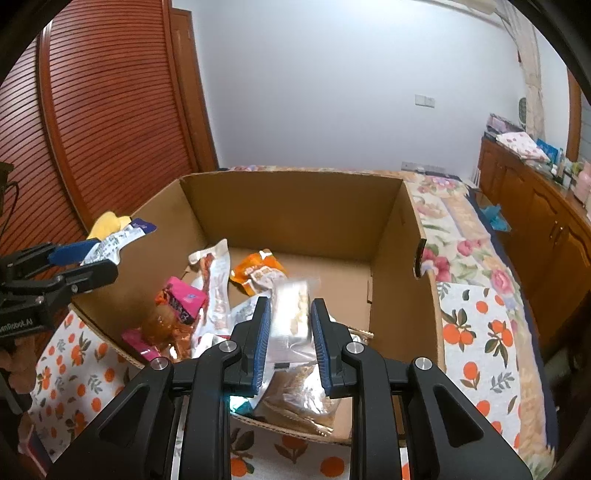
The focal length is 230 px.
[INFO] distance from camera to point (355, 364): 6.9 centimetres
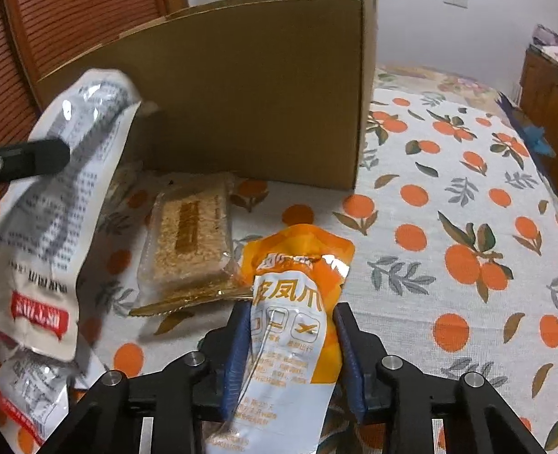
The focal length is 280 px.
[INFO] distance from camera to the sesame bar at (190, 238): 14.9 centimetres
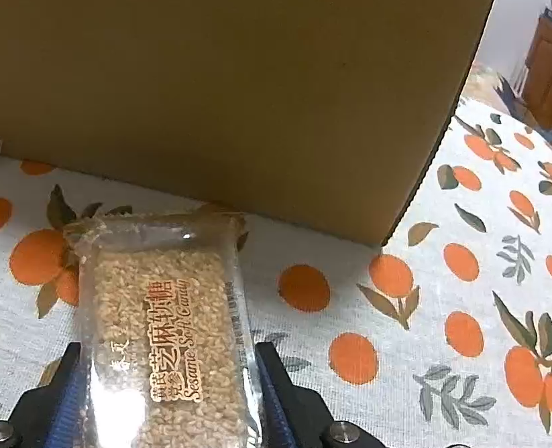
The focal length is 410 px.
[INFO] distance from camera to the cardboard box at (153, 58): 12.3 centimetres
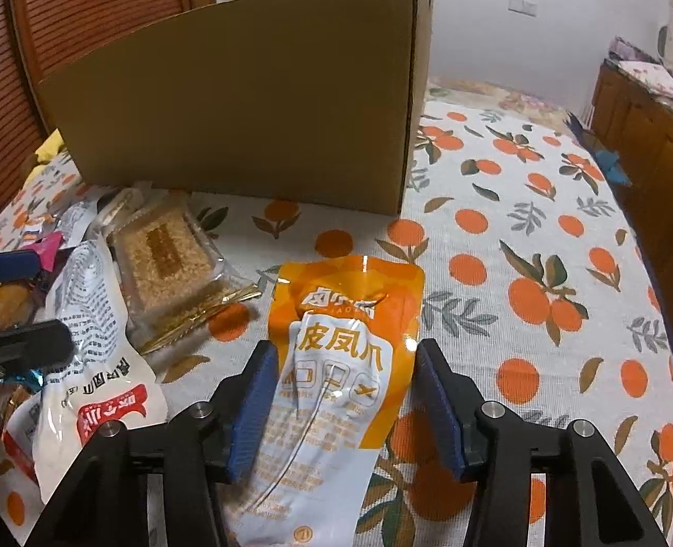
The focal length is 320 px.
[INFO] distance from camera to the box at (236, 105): 14.4 centimetres
